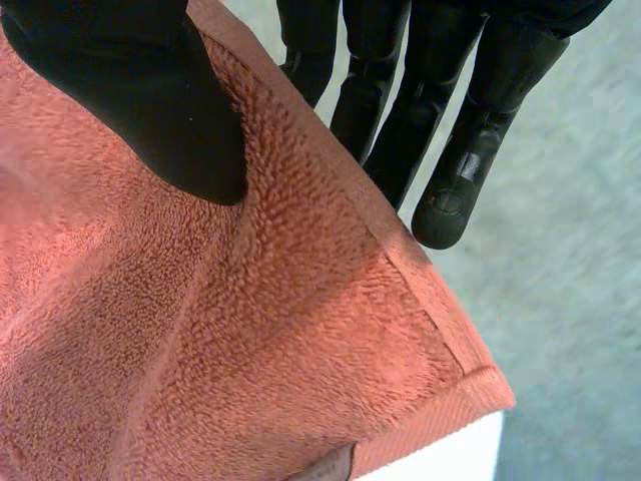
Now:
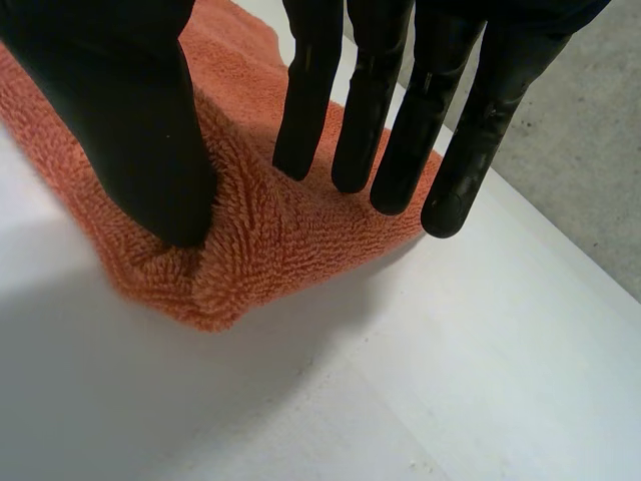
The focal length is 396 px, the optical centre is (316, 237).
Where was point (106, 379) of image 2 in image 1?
out of view
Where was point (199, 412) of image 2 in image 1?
out of view
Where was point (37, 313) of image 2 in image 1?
out of view
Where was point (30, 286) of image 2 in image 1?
out of view
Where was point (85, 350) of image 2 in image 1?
out of view
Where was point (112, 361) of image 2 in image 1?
out of view
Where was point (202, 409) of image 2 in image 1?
out of view
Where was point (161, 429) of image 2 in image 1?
out of view
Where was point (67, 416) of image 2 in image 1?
out of view
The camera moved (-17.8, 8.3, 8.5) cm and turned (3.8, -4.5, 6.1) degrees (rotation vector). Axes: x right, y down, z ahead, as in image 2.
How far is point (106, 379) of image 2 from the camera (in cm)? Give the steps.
Same point in image 1: out of view, so can't triangulate
Estimated depth ≈ 17.9 cm
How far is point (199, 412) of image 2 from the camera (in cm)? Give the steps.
Same point in image 1: out of view, so can't triangulate
Estimated depth ≈ 19.0 cm
